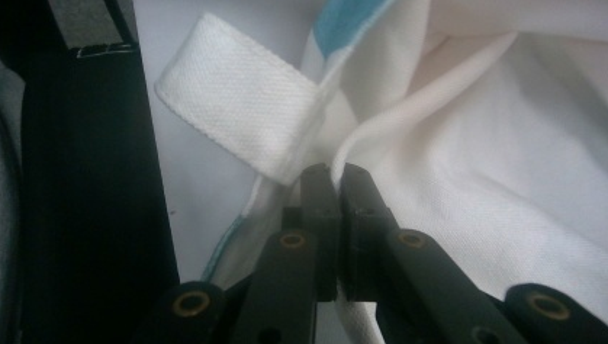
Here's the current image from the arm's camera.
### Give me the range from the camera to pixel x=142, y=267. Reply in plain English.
Pixel x=142, y=267 has a depth from the camera of 8 inches.

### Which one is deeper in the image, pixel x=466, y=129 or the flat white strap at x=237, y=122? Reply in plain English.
Depth comparison of the flat white strap at x=237, y=122 and pixel x=466, y=129: the farther is pixel x=466, y=129.

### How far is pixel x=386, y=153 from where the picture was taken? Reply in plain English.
From the lens, pixel x=386, y=153 is about 6 inches away.

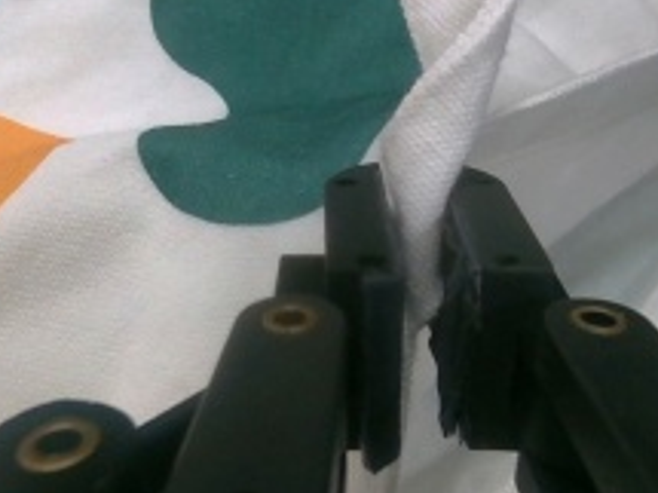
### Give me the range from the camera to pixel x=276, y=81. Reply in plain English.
Pixel x=276, y=81 has a depth from the camera of 7 inches.

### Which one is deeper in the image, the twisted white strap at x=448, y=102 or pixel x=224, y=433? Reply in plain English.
Depth comparison of pixel x=224, y=433 and the twisted white strap at x=448, y=102: the farther is the twisted white strap at x=448, y=102.

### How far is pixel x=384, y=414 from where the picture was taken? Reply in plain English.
From the lens, pixel x=384, y=414 is about 4 inches away.

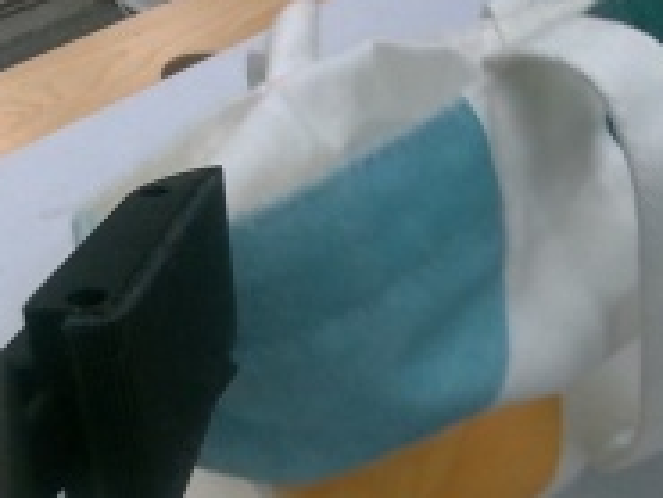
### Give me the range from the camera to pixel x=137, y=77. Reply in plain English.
Pixel x=137, y=77 has a depth from the camera of 20 inches.

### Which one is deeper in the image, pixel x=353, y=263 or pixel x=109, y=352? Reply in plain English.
Depth comparison of pixel x=109, y=352 and pixel x=353, y=263: the farther is pixel x=353, y=263.

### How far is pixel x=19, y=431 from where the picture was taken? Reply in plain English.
From the lens, pixel x=19, y=431 is about 3 inches away.

